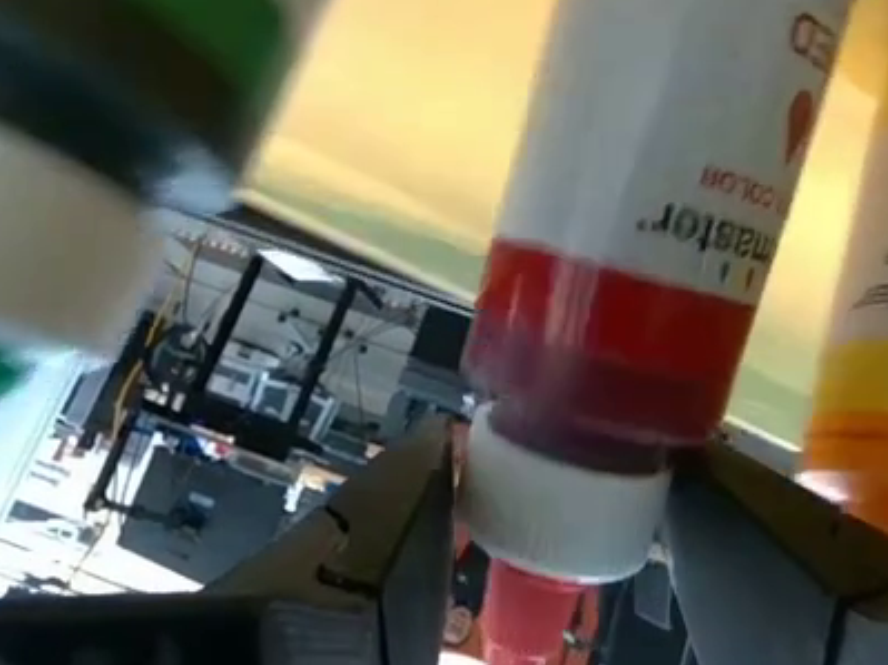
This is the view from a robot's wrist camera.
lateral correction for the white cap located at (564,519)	left by 0.002 metres
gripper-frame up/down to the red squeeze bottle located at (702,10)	up by 0.061 metres
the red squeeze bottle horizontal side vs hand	right
